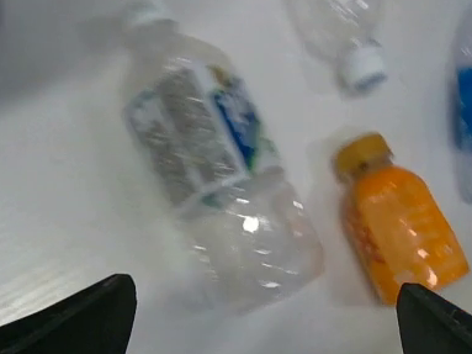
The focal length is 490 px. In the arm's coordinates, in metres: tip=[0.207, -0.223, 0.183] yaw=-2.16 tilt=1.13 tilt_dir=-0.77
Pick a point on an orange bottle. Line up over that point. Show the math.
Orange bottle: at (402, 237)
Going straight down, the gripper lands at: (180, 314)
Gap right in the image ≈ 0.128 m
Gap up in the image ≈ 0.048 m
Image right, in the arm's axes = (cos(yaw), sin(yaw)) = (cos(-2.16), sin(-2.16)) = (-0.556, -0.831)
Image up, in the arm's axes = (-sin(yaw), cos(yaw)) = (0.831, -0.556)
Move = gap right * image right + gap up * image up = 0.128 * (-0.556, -0.831) + 0.048 * (0.831, -0.556) = (-0.031, -0.133) m
New position = tip + move = (0.207, -0.223) + (-0.031, -0.133) = (0.176, -0.356) m
Length of the move = sqrt((-0.031)^2 + (-0.133)^2) = 0.137 m
Lined up to begin with (within 0.02 m)? 0.137 >= 0.02, so no
